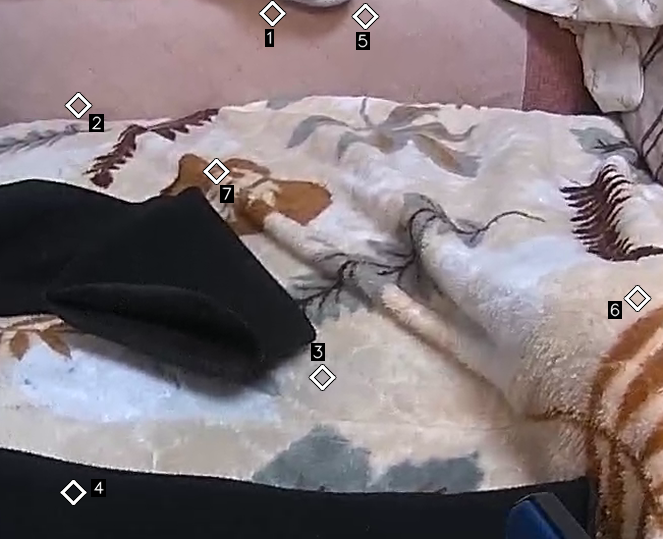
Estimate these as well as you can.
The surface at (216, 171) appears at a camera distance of 41.5 centimeters.
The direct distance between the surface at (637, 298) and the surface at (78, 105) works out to 56.1 centimeters.
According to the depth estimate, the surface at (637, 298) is 20.5 centimeters from the camera.
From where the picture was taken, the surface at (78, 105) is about 59.3 centimeters away.
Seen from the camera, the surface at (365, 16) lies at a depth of 57.9 centimeters.
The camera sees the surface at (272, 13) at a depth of 57.4 centimeters.
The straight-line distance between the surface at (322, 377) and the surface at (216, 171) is 19.3 centimeters.
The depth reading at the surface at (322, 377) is 27.7 centimeters.
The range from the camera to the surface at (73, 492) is 19.3 centimeters.
